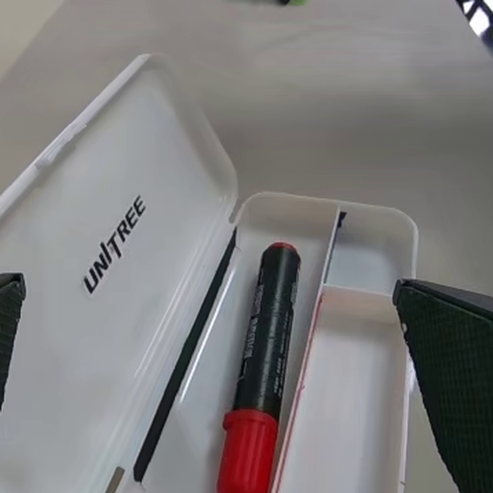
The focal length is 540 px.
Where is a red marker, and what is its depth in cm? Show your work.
Location: (256, 373)
Opposite edges: (240, 376), (284, 382)
Size in pixels = √((284 - 240)² + (382 - 376)²) = 44 px
Real size ≈ 1.7 cm
Depth = focal length · real size / size in pixels = 540 · 1.7 / 44 = 20.9 cm
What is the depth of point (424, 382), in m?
0.091
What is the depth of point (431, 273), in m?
0.251
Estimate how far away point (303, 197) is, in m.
0.291
